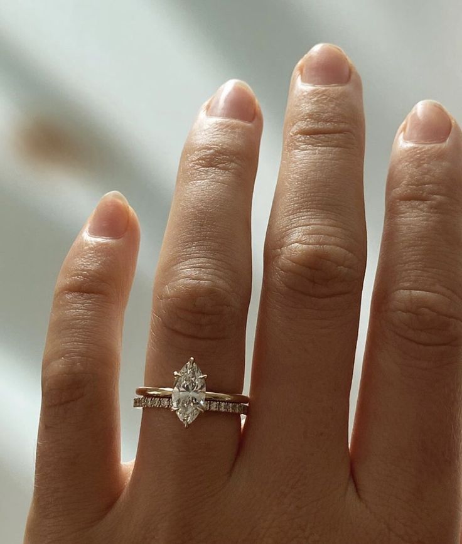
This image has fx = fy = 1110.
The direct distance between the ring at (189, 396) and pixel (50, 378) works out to twenty-eight millimetres.
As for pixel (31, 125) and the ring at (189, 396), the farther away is pixel (31, 125).
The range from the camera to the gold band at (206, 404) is one hundred ninety-one millimetres.
